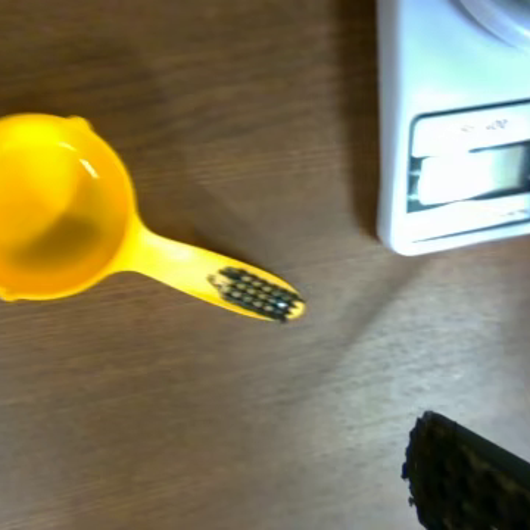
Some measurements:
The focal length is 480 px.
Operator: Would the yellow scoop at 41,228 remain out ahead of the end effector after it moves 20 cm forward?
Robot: no
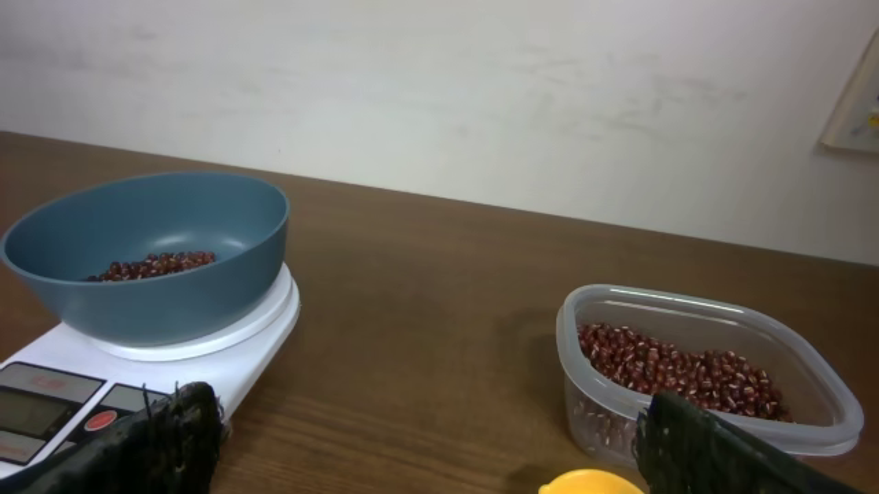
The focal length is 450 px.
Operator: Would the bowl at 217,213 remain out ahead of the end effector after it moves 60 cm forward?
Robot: no
